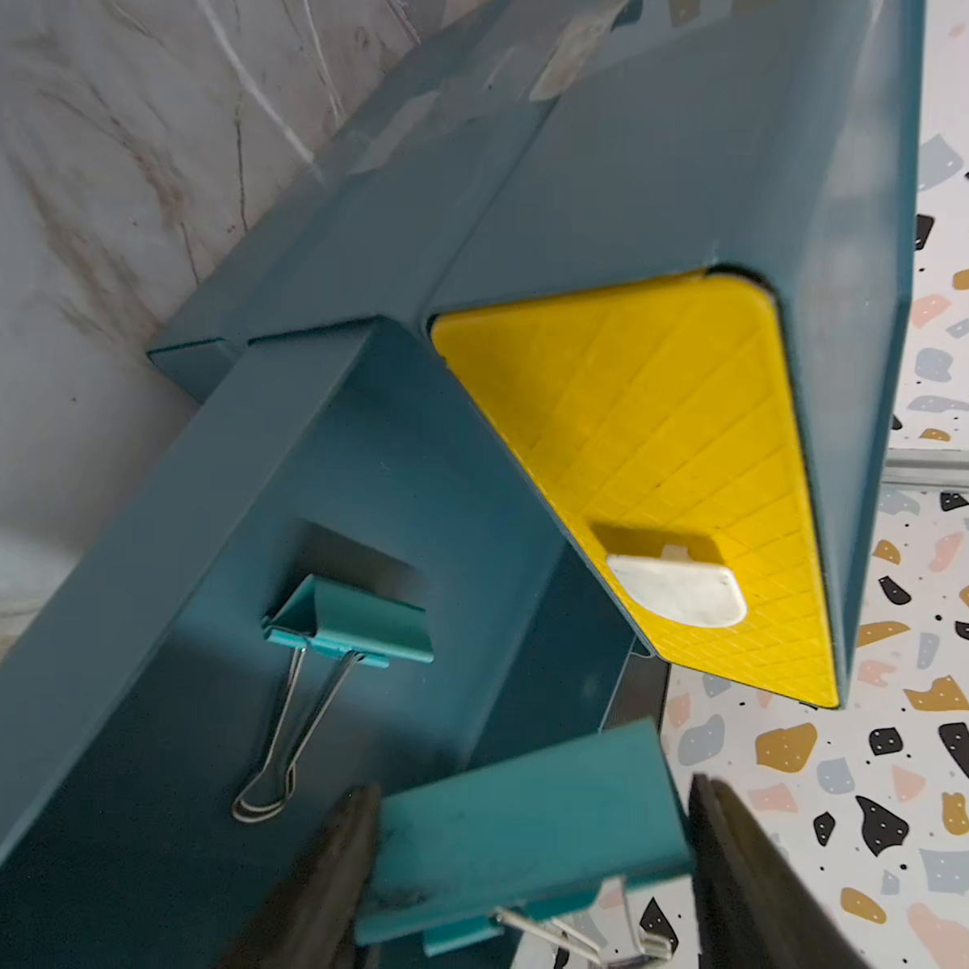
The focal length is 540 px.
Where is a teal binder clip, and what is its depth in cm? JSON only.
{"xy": [505, 842], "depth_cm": 8.3}
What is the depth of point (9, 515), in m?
0.179
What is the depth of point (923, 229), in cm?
33.7
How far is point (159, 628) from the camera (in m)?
0.097
